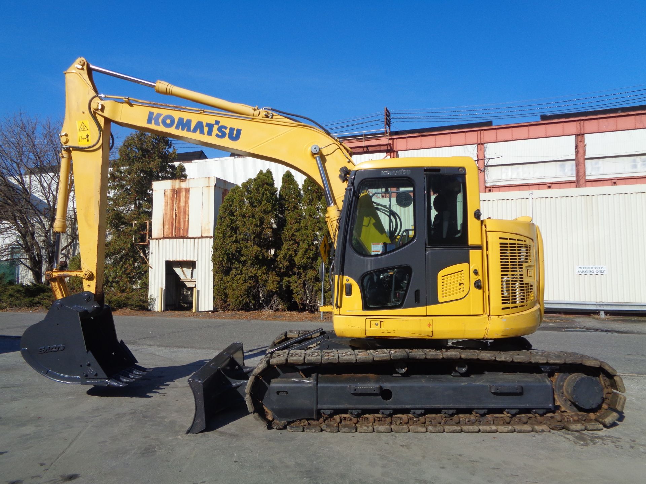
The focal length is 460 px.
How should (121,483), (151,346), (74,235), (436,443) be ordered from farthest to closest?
(74,235), (151,346), (436,443), (121,483)

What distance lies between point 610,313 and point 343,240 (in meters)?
14.4

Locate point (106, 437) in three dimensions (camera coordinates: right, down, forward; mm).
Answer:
(-2153, 1946, 4594)

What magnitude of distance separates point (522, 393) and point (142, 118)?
220 inches

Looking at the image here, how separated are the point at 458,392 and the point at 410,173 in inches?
89.2

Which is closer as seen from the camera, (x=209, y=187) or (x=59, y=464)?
(x=59, y=464)

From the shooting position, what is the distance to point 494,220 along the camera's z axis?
4906 mm

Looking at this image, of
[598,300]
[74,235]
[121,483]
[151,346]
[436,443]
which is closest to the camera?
[121,483]

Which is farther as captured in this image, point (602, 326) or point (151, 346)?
point (602, 326)

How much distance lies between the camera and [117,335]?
11297 mm

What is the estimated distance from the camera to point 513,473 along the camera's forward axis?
12.5 ft

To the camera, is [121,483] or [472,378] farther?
[472,378]

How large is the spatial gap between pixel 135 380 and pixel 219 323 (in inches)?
299

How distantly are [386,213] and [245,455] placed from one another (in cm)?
270

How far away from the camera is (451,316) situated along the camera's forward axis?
4.64 m

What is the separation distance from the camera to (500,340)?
5.08 metres

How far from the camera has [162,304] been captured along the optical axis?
17.7m

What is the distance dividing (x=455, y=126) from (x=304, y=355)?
2370 cm

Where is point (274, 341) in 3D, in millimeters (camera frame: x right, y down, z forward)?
(-668, 1370, 6355)

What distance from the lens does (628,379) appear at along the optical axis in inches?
269

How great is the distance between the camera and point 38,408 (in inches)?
218

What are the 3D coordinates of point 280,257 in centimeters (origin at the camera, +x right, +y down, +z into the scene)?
(-149, 54, 1622)

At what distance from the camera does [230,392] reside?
5.38 metres
